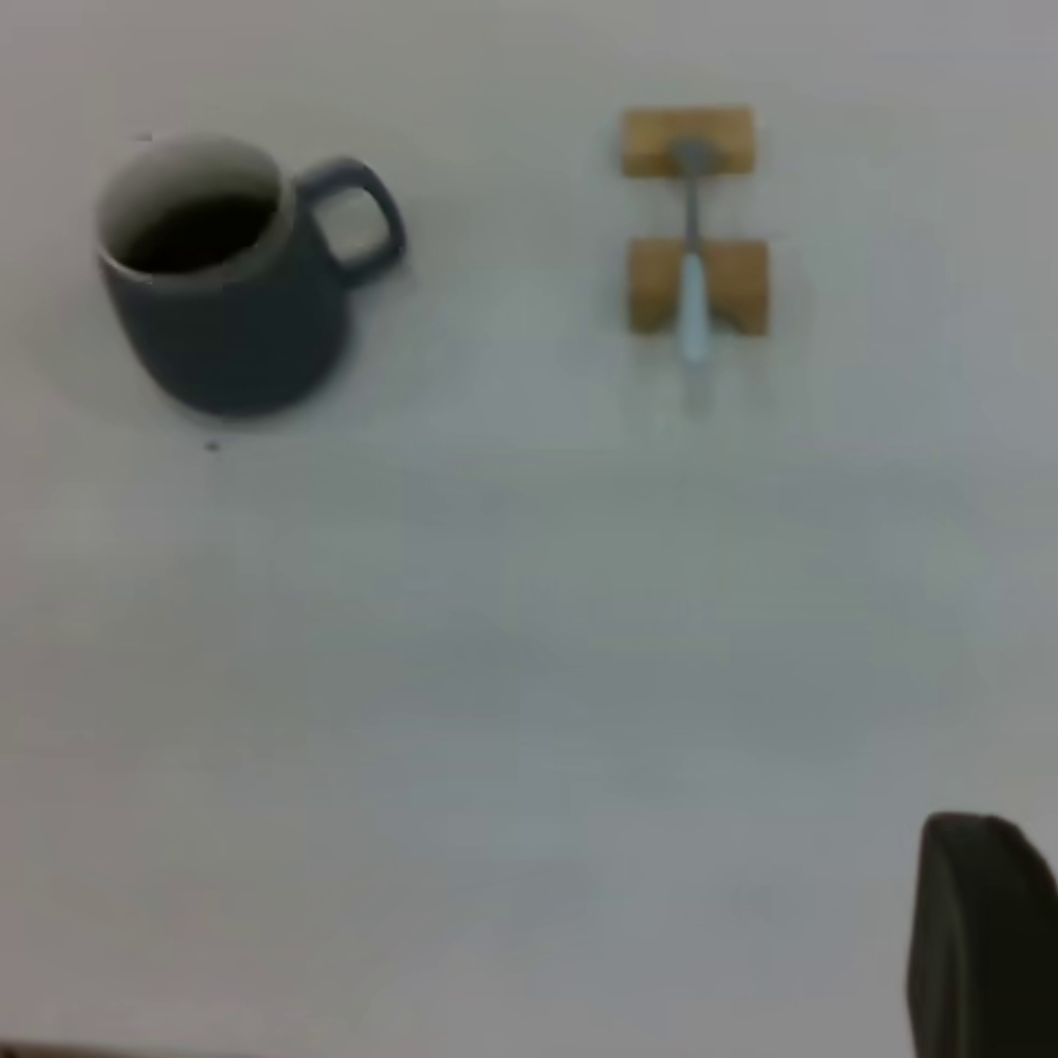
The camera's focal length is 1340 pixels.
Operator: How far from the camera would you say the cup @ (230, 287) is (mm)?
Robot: I'd say 523 mm.
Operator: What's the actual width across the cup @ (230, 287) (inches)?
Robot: Roughly 4.1 in.
